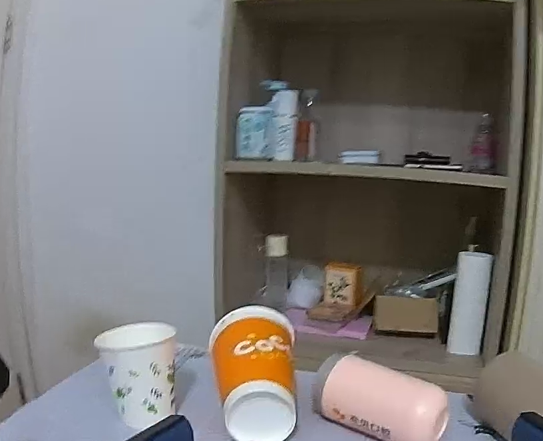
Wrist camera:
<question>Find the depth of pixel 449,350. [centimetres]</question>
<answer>~80.4 centimetres</answer>
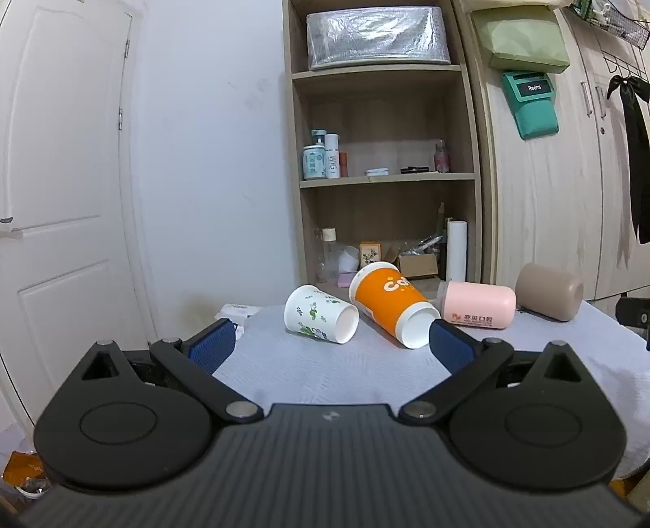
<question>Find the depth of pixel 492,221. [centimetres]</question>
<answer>~67.4 centimetres</answer>
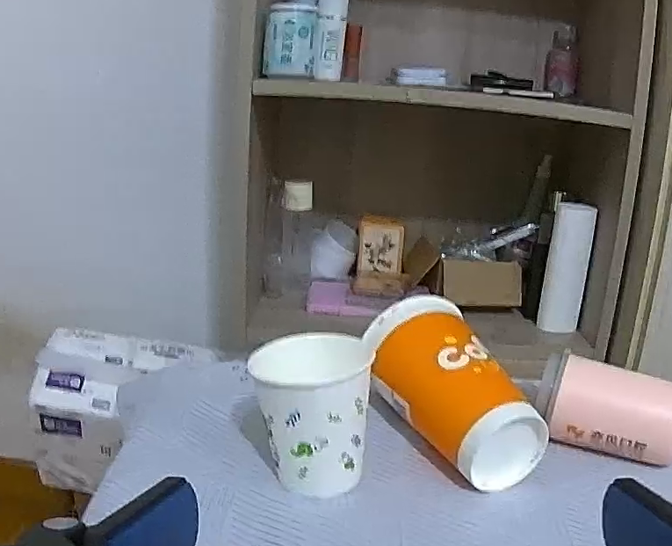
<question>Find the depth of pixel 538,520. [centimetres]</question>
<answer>~36.2 centimetres</answer>
